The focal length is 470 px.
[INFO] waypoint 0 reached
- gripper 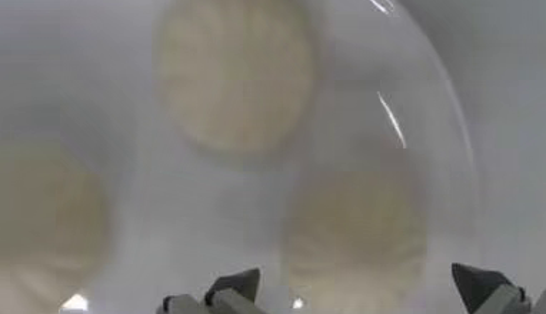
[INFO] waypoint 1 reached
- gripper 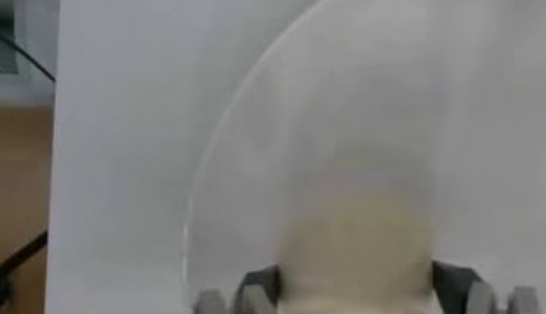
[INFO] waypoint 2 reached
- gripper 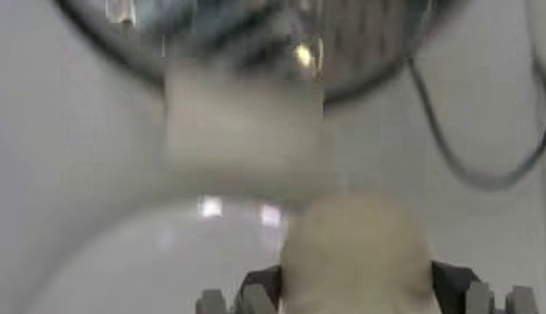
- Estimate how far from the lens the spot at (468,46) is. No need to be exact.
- 20 inches.
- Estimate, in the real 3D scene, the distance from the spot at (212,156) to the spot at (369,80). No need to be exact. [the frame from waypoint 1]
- 3 inches.
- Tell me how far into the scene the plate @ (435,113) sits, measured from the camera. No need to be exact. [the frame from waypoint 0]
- 10 inches.
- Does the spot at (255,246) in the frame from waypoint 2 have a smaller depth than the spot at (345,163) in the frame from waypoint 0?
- Nope.
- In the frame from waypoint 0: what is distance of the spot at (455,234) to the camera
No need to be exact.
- 10 inches.
